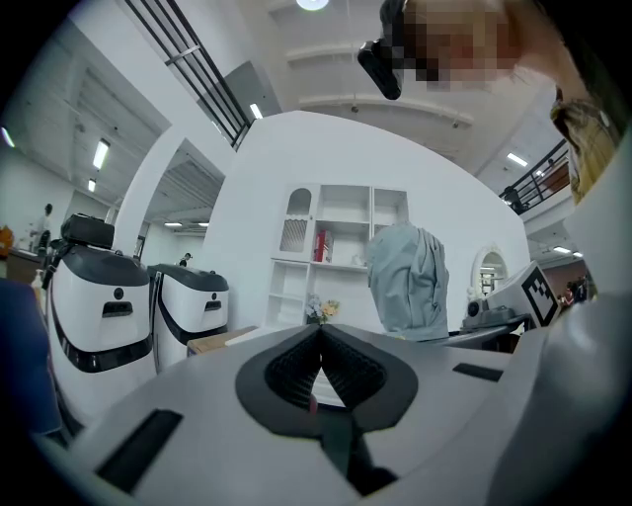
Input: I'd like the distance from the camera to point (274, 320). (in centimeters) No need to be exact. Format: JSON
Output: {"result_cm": 110}
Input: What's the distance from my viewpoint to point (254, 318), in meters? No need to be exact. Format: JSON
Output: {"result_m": 1.22}
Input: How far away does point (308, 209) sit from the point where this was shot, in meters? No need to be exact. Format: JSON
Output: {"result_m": 1.09}
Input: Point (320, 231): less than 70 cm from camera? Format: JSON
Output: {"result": false}
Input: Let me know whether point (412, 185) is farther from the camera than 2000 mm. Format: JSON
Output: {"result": false}
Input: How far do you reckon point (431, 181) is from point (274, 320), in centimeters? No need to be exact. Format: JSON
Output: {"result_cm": 201}
